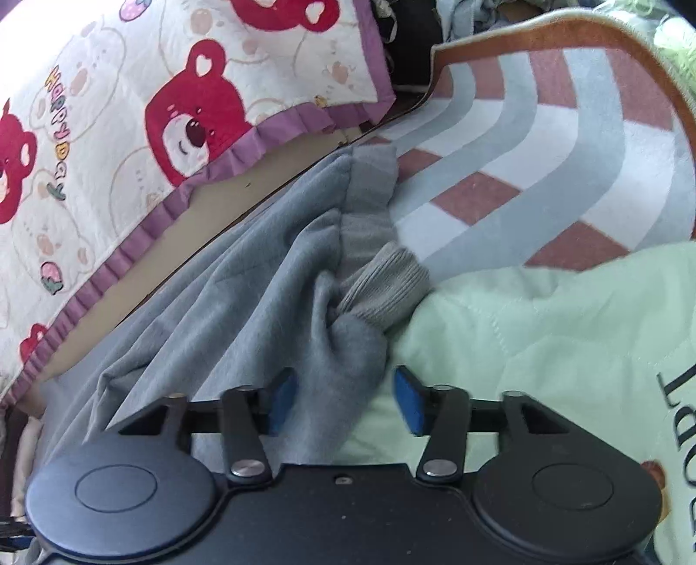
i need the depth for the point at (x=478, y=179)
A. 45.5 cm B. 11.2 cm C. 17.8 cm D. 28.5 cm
D.
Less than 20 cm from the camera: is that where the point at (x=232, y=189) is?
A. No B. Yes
A.
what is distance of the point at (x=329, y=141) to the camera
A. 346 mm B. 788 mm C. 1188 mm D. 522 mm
D.
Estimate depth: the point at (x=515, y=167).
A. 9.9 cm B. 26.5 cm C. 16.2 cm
B.
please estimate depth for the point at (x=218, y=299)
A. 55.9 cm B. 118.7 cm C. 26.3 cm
C.
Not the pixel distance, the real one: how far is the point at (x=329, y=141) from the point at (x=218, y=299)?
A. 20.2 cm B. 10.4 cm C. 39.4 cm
C.
